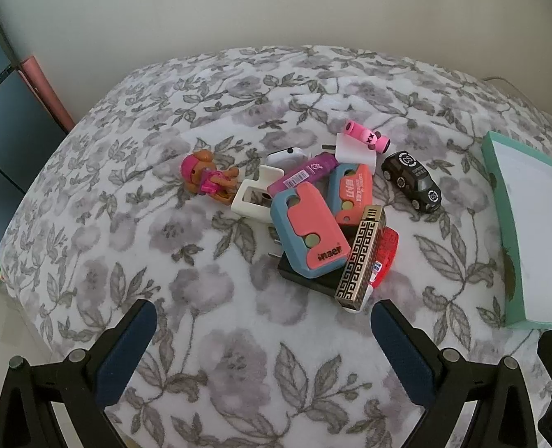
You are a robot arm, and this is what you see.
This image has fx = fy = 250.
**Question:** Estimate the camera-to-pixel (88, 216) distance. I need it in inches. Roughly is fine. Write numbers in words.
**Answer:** Twelve inches

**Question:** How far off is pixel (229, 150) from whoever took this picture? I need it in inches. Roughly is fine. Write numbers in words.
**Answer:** Twelve inches

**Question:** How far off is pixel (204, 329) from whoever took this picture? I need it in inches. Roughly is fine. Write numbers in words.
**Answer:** Eight inches

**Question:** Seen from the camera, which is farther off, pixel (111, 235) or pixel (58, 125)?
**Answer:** Pixel (58, 125)

